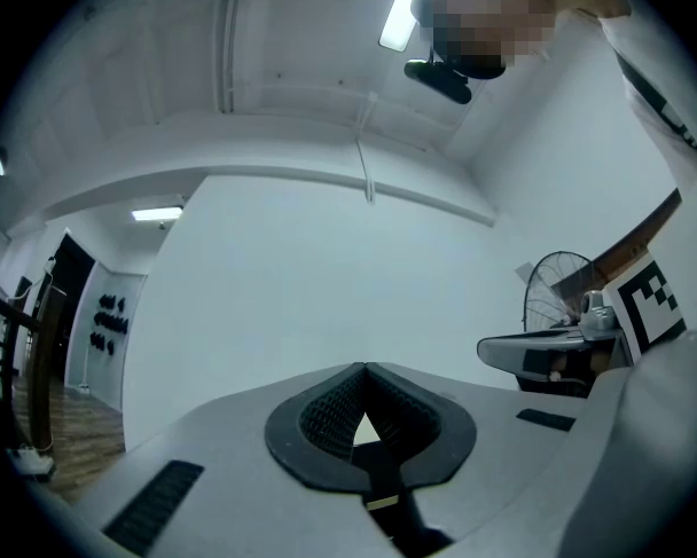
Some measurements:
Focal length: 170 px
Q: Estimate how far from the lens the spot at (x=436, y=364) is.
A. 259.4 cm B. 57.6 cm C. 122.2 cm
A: B. 57.6 cm
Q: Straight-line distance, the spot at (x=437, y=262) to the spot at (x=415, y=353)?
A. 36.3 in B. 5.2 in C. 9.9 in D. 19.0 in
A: D. 19.0 in
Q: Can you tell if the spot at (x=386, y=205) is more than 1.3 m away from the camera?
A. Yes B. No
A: B. No
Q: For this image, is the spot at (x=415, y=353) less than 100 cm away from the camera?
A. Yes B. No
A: A. Yes
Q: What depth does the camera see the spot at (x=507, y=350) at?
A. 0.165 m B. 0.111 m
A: B. 0.111 m
